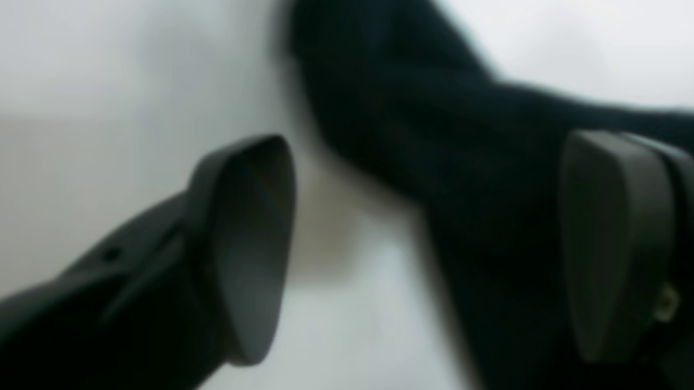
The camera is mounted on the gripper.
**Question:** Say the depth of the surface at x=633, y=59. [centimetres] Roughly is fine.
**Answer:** Roughly 15 centimetres.

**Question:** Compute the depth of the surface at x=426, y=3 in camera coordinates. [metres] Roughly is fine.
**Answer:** The depth is 0.14 metres.

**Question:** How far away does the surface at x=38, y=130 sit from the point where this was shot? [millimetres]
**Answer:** It's about 127 millimetres away.

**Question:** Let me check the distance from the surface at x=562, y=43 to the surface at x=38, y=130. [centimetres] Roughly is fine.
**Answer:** 13 centimetres or so.

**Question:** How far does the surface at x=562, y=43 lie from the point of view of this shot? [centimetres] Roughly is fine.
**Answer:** About 15 centimetres from the camera.

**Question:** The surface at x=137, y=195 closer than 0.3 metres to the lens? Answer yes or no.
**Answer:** Yes.

